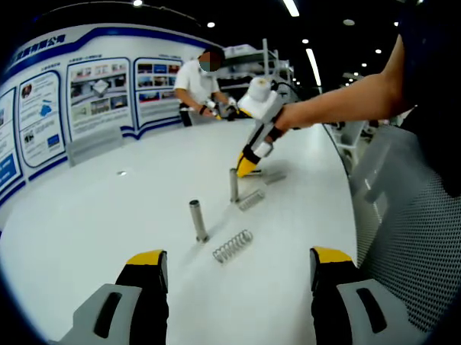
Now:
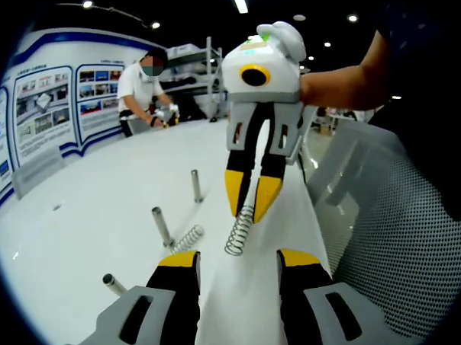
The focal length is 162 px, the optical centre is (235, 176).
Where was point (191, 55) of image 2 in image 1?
[248, 55]
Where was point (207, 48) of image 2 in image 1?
[264, 49]
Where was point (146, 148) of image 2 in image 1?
[209, 137]
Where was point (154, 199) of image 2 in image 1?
[221, 174]
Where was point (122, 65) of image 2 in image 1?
[180, 61]
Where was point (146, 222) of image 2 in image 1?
[214, 189]
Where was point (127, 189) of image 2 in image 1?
[195, 165]
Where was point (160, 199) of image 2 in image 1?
[227, 175]
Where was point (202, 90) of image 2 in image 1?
hidden
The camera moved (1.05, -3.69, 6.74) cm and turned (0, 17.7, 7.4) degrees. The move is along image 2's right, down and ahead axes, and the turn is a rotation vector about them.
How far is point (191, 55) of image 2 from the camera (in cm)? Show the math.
In image 1: (248, 55)
Lens distortion: too large to triangulate
Depth ≈ 179.1 cm
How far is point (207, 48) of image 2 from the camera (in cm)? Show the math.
In image 1: (264, 49)
Lens distortion: too large to triangulate
Depth ≈ 161.0 cm
